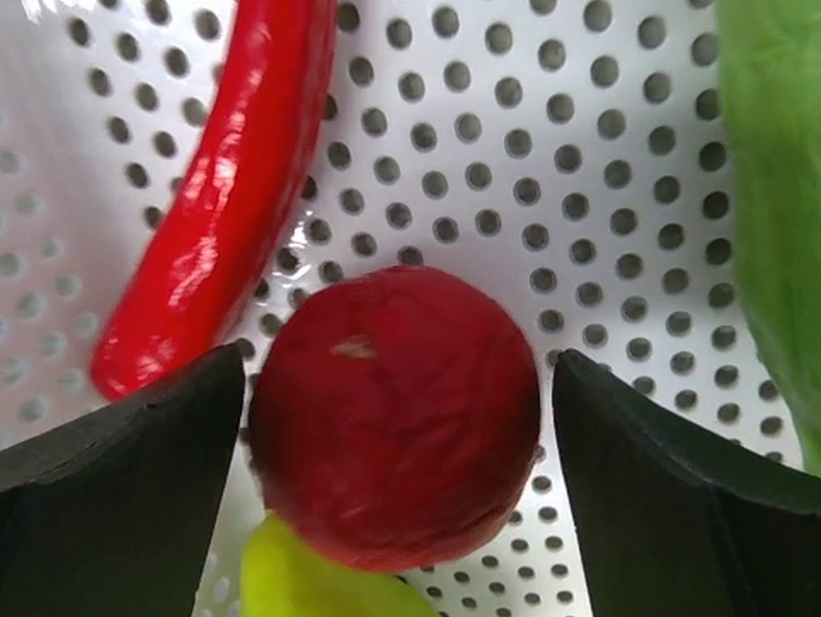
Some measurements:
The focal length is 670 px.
Does the red chili appear on the right-hand side relative to the gripper?
nope
Please report the distance between the lens and the wrinkled red fruit. Report lengths in cm.
12.8 cm
How far forward of the tool tip is the red chili, along the tool axis (cm)?
1.8 cm
